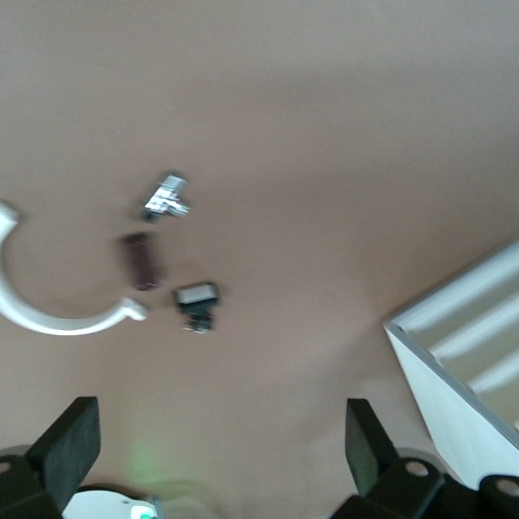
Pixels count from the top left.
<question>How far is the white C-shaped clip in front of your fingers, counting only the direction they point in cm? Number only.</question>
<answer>25.9</answer>
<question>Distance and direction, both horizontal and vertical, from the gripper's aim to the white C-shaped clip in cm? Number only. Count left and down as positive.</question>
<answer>(+23.5, -8.7)</answer>
